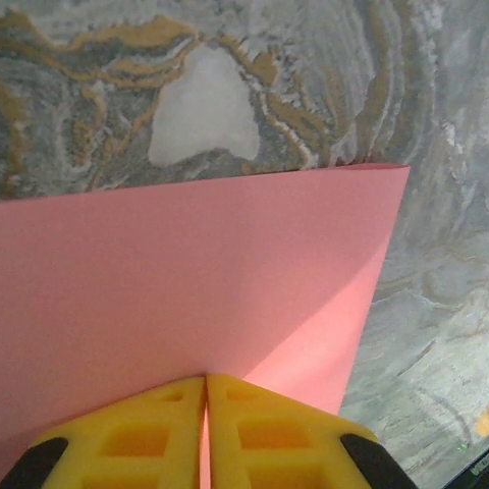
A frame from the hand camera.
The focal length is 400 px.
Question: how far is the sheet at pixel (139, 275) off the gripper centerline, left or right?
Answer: Left by 11 mm

